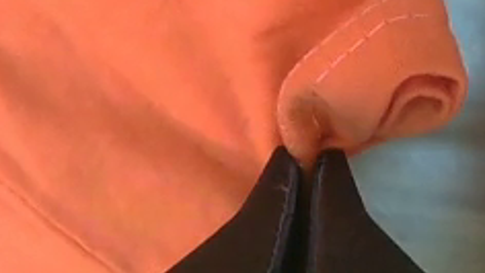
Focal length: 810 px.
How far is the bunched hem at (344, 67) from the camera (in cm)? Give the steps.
Physical size ≈ 3.3 cm
Edge pixels: (283, 83), (456, 38)
Size in the image = sqrt((456 - 283)^2 + (83 - 38)^2) = 179 px
Distance from the camera = focal length * physical size / size in the image = 810 * 3.3 / 179 = 14.9 cm
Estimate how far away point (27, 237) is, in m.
0.174
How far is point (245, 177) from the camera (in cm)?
16.3
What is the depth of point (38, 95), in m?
0.163
